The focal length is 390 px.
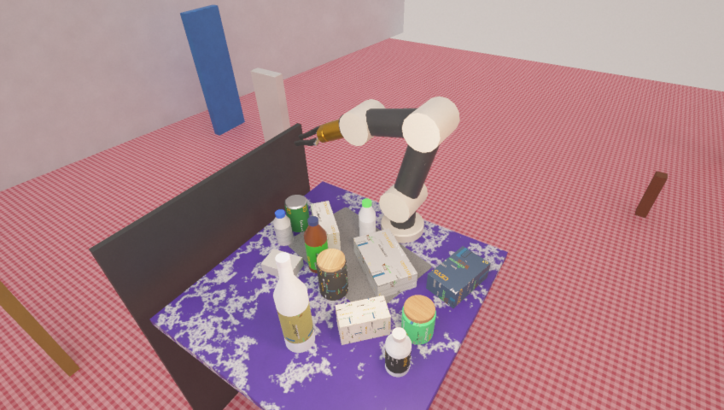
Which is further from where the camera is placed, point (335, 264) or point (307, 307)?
point (335, 264)

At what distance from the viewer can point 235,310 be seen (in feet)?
3.55

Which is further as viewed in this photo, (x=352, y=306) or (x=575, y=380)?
(x=575, y=380)

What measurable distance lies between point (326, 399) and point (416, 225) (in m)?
0.60

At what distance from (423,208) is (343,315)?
1.76m

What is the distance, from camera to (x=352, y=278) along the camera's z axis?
3.807 feet

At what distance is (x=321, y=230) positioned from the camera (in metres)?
1.10

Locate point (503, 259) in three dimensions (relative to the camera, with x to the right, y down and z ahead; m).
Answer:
(0.434, 0.167, 1.204)

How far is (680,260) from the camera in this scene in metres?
2.23

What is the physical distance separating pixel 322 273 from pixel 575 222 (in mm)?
2080

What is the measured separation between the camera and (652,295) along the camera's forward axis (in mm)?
2045

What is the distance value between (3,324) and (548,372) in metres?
2.69

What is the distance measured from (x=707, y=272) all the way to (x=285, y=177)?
233.9 centimetres

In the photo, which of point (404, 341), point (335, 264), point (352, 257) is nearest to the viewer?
point (404, 341)

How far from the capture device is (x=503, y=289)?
2100 mm

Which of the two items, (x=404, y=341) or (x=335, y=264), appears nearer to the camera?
(x=404, y=341)

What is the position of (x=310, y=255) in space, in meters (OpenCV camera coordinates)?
(-0.150, 0.147, 1.137)

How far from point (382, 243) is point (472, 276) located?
277 millimetres

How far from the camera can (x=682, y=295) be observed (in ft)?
6.69

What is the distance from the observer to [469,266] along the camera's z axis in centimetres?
110.0

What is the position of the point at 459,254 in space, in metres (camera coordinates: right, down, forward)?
(0.284, 0.145, 1.137)

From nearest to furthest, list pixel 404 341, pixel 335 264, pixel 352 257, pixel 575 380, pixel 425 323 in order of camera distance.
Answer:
1. pixel 404 341
2. pixel 425 323
3. pixel 335 264
4. pixel 352 257
5. pixel 575 380

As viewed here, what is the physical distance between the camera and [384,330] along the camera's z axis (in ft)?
3.26
